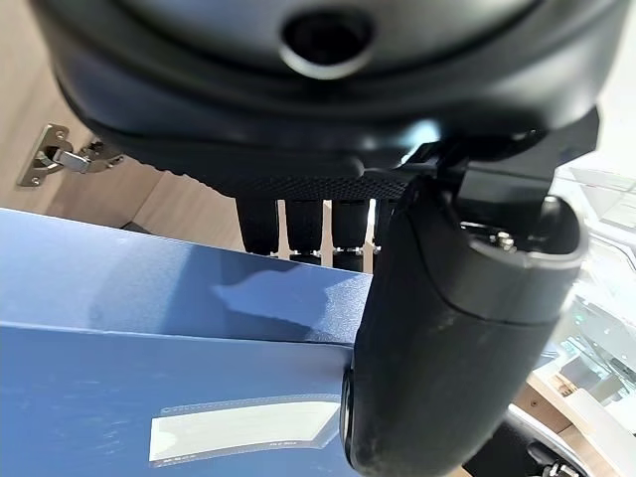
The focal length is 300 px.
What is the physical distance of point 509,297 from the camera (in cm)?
5.3

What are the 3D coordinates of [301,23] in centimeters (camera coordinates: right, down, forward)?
(-0.4, -3.0, 3.9)

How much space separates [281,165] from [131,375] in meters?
0.07

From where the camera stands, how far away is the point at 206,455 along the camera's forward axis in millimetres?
115

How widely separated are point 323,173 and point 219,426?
0.319 ft

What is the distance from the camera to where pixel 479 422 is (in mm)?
70

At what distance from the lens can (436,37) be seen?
0.131 ft

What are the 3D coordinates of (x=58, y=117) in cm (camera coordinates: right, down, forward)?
(-17.9, -8.6, 19.6)

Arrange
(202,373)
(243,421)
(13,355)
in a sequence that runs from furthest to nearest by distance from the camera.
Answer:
(243,421) > (202,373) > (13,355)

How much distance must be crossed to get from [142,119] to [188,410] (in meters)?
0.09

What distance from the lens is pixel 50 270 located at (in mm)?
73

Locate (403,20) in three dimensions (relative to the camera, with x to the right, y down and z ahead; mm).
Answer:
(9, -29, 38)

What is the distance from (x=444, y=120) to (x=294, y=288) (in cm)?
7.3

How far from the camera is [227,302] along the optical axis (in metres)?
0.09

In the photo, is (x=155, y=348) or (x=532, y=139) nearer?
(x=532, y=139)

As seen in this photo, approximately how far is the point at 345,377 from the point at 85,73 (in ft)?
0.32

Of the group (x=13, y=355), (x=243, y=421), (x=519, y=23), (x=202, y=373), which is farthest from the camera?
(x=243, y=421)

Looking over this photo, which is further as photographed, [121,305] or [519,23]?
[121,305]

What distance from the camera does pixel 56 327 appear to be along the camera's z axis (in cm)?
6.5

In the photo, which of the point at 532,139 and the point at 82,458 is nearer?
the point at 532,139

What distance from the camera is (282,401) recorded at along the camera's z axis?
0.10m

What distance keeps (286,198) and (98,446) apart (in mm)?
102

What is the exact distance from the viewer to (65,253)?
77 millimetres
